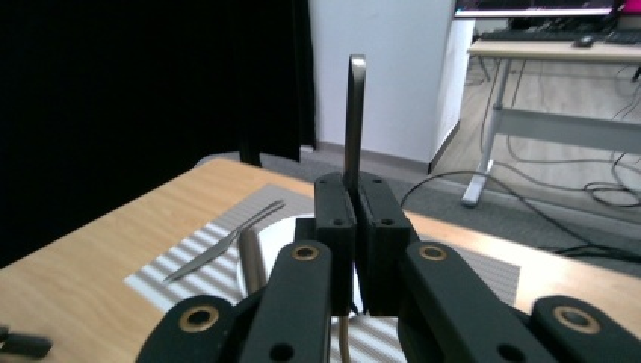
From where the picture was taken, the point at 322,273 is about 6 centimeters away.
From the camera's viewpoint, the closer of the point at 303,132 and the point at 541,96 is the point at 303,132.
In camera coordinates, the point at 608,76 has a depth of 351 centimeters.
